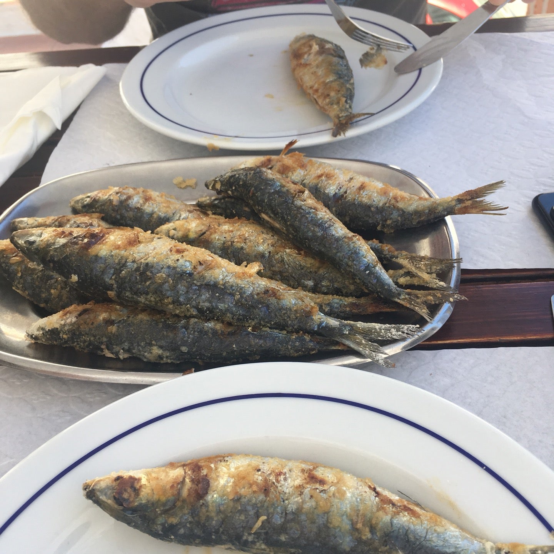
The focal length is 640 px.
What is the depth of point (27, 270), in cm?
36.4
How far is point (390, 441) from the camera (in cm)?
29.4
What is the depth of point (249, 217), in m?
0.385
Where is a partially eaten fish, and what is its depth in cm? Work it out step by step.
Pixel: (325, 79)
Edges: (303, 34), (349, 125)
Size in pixels = √((349 - 303)² + (125 - 34)²) = 102 px
True size ≈ 7.7 cm
Depth = focal length · true size / size in pixels = 640 · 7.7 / 102 = 48.3 cm
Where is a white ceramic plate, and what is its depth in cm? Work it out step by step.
Pixel: (260, 80)
Edges: (120, 89), (440, 66)
Size in pixels = √((440 - 120)² + (89 - 66)²) = 321 px
True size ≈ 25.6 cm
Depth = focal length · true size / size in pixels = 640 · 25.6 / 321 = 51.0 cm
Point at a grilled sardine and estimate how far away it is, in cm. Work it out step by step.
Pixel: (188, 282)
Edges: (14, 235), (412, 332)
Size in pixels = √((412 - 14)² + (332 - 235)²) = 410 px
True size ≈ 21.2 cm
Depth = focal length · true size / size in pixels = 640 · 21.2 / 410 = 33.1 cm
